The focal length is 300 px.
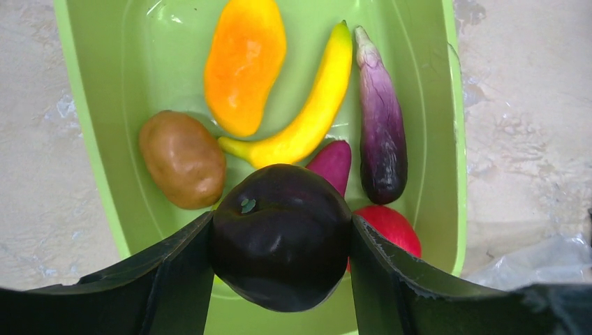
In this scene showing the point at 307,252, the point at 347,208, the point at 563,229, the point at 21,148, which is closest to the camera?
the point at 307,252

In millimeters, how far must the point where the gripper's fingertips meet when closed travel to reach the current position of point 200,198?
132

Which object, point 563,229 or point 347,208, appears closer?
point 347,208

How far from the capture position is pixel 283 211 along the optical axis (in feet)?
0.384

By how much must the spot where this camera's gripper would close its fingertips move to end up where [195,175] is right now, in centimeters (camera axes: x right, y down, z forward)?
(-7.7, -1.9, 9.6)

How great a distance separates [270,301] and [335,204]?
47mm

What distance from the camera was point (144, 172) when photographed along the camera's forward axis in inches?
10.34

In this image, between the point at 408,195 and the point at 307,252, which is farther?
the point at 408,195

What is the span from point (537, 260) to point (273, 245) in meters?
0.406

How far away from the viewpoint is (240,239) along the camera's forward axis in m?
0.114

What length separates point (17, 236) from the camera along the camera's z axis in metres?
0.291

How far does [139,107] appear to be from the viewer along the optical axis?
0.874ft

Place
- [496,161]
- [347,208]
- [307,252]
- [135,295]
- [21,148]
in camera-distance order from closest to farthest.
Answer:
1. [135,295]
2. [307,252]
3. [347,208]
4. [21,148]
5. [496,161]

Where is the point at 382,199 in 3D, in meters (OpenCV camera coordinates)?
(0.080, 0.029, 0.290)

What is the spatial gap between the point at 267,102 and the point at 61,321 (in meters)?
0.265

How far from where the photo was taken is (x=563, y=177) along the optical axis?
35.3 centimetres

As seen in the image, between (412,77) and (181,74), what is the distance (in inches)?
8.49

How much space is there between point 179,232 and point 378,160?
20.8 centimetres

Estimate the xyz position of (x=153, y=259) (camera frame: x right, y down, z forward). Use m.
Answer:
(-0.041, 0.026, 0.085)

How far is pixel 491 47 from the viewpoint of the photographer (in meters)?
0.318

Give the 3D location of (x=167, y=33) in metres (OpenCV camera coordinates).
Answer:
(-0.121, -0.124, 0.273)

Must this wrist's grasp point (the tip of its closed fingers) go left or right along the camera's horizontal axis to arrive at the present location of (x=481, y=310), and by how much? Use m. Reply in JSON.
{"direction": "right", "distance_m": 0.034}

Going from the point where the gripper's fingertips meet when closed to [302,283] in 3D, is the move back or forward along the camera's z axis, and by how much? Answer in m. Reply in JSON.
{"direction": "back", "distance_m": 0.034}

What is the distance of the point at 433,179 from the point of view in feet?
0.926

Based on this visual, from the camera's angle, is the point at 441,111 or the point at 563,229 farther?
the point at 563,229

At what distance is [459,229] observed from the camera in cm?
25.8
